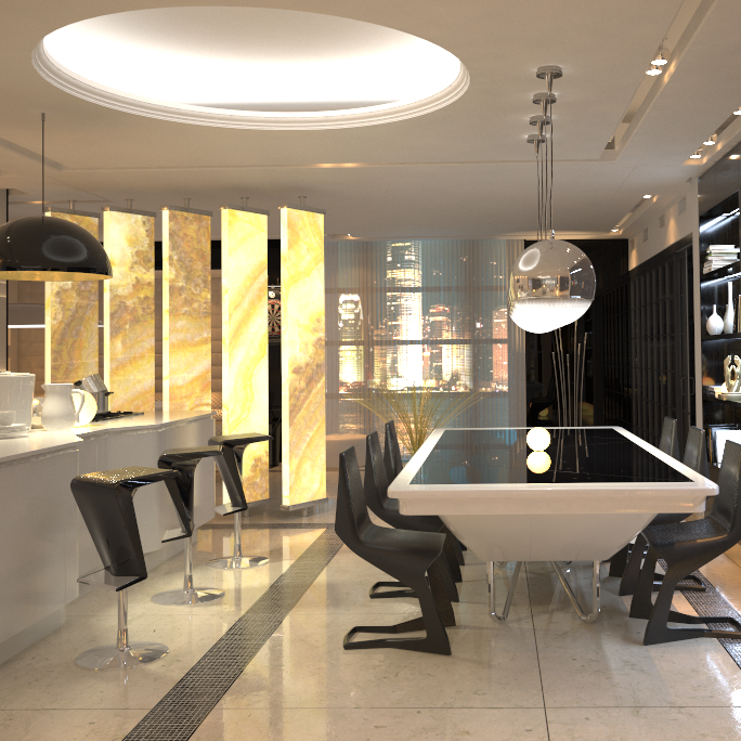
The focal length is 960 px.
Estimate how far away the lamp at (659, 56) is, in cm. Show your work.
Opposite edges: (662, 42), (647, 75)
Physical size ≈ 17.8 cm
Apparent size = √((662 - 647)² + (75 - 42)²) = 36 px
Distance = focal length · physical size / apparent size = 960 · 17.8 / 36 = 474.7 cm
